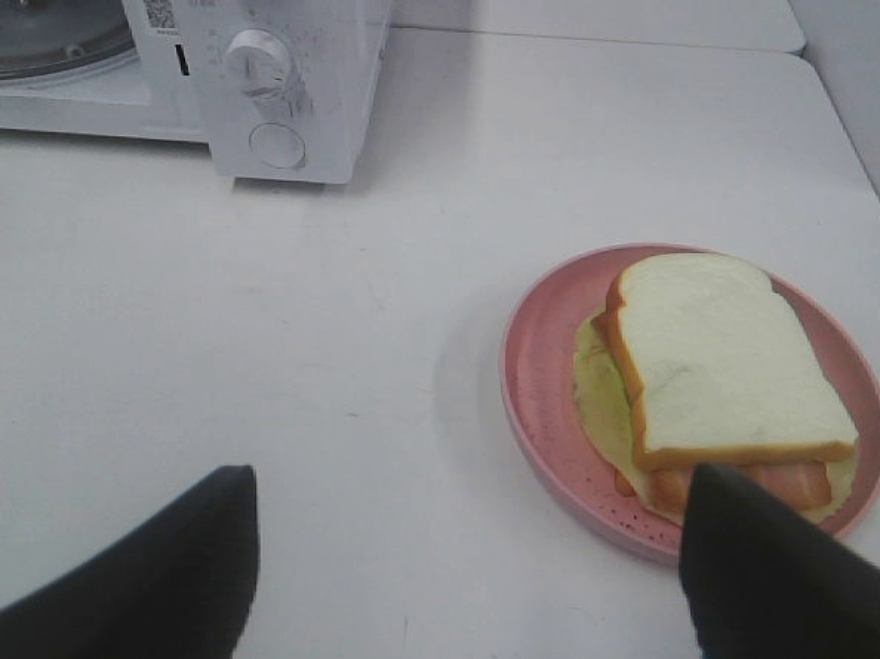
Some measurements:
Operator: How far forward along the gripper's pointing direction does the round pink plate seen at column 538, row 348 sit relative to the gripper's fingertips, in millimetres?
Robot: 306 mm
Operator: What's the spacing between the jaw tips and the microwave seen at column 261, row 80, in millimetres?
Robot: 382 mm
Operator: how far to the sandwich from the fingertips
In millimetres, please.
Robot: 291 mm
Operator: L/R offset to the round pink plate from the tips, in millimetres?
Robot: right: 45 mm
